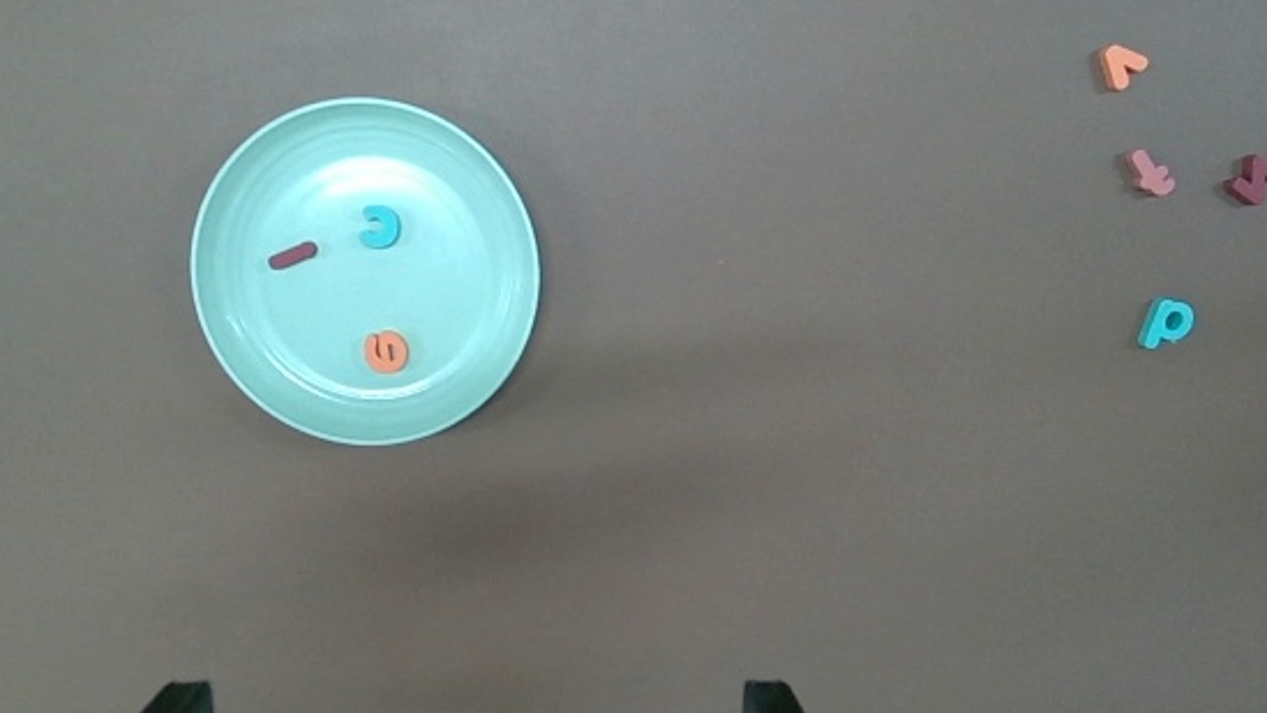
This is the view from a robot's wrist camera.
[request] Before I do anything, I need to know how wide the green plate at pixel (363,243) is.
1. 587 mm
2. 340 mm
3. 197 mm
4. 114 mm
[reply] 3
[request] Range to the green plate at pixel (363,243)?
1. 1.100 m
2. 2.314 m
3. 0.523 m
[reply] 3
